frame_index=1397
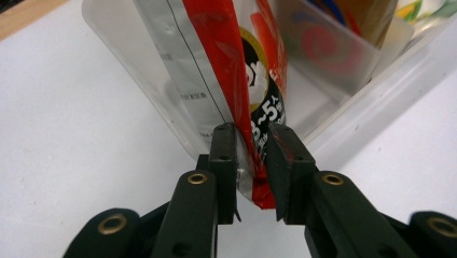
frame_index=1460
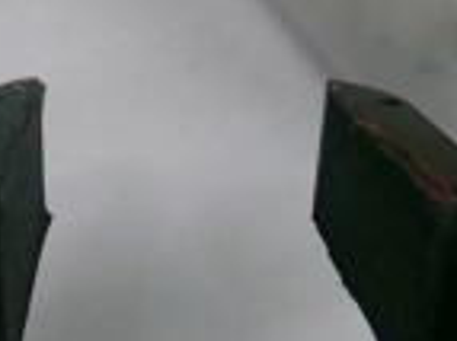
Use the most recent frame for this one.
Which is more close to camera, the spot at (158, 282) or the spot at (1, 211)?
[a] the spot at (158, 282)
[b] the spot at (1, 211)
b

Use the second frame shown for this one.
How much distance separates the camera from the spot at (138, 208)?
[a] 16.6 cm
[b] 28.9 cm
a

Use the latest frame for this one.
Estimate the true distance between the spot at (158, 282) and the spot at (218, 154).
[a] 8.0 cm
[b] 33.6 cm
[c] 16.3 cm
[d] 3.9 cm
d

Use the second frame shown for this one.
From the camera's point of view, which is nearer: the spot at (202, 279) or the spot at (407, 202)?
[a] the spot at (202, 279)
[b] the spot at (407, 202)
b

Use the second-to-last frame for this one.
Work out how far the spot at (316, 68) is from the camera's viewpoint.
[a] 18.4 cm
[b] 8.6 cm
a

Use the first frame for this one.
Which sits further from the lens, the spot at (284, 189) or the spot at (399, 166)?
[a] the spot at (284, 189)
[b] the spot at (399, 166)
b

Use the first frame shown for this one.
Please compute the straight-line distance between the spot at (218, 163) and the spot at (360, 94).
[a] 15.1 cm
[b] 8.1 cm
a

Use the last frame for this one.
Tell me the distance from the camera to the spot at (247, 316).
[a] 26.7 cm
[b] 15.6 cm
b

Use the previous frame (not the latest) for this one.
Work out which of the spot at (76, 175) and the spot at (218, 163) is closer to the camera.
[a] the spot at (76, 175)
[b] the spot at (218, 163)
b

